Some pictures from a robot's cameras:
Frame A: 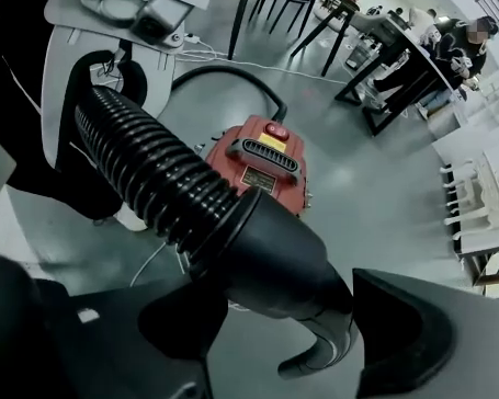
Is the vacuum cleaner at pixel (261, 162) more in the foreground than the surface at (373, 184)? Yes.
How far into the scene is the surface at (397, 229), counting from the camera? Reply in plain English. Depth: 90.9 centimetres.
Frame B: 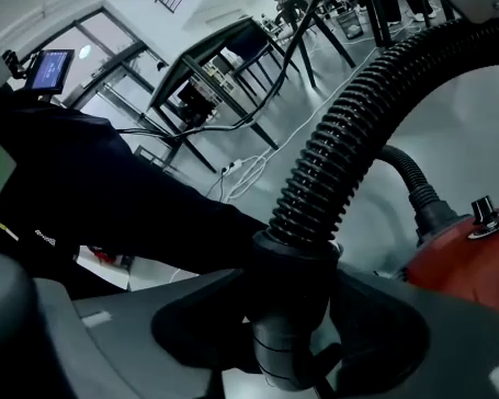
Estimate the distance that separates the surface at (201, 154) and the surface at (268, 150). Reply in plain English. Looks like 63.2 centimetres.
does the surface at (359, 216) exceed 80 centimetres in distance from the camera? No.
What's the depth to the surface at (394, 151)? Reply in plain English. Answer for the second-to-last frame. 118.5 centimetres from the camera.
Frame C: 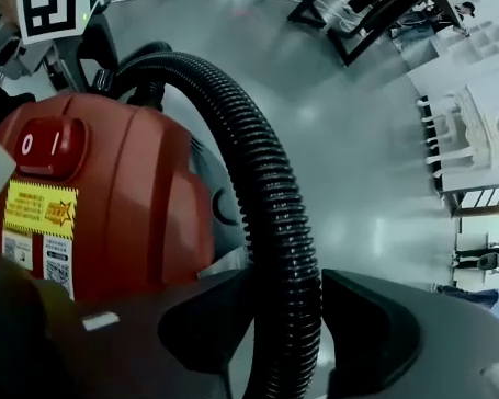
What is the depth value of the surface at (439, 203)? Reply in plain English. Somewhere near 129.2 centimetres.
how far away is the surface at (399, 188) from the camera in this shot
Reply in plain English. 89.0 centimetres.
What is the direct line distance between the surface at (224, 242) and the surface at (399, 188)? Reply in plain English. ~132.1 centimetres
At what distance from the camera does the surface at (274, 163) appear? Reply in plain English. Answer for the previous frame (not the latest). Roughly 95.0 centimetres.
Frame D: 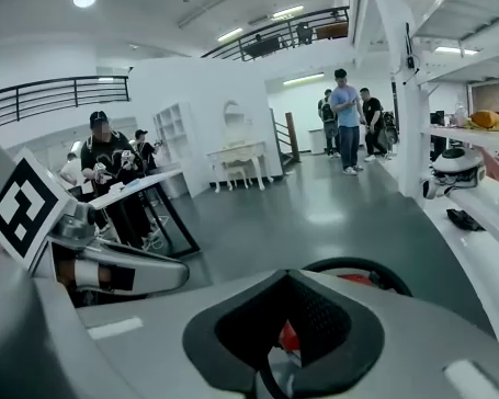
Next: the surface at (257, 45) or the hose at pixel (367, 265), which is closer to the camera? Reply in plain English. The closer one is the hose at pixel (367, 265).
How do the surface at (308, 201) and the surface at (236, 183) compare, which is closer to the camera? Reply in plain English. Pretty sure it's the surface at (308, 201).
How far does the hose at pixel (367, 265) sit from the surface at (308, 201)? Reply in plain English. Around 150.3 centimetres, point to point.
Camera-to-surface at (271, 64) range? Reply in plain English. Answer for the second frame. The camera is 211.0 centimetres from the surface at (271, 64).
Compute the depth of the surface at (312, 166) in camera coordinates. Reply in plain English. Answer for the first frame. 88.5 centimetres or so.
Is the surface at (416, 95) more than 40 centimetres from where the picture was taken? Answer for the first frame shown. Yes.
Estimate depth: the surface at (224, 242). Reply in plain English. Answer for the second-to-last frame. 16.1 centimetres.
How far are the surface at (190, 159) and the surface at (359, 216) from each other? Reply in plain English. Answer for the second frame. Best guess: 254.3 centimetres.
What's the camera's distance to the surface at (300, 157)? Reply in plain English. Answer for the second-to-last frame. Close to 62.6 centimetres.
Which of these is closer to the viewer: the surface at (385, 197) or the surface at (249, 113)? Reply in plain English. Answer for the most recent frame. The surface at (385, 197) sits closer.
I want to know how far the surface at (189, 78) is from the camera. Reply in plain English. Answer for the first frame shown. Estimated at 87.0 centimetres.
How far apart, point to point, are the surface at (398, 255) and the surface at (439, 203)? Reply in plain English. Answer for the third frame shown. That's roughly 152.2 centimetres.
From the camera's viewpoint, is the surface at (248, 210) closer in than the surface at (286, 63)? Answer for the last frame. Yes.
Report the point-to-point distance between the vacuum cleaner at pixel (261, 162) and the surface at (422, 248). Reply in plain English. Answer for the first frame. Best guess: 166.3 centimetres.
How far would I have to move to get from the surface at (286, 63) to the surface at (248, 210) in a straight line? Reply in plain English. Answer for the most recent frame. 367.6 centimetres or so.
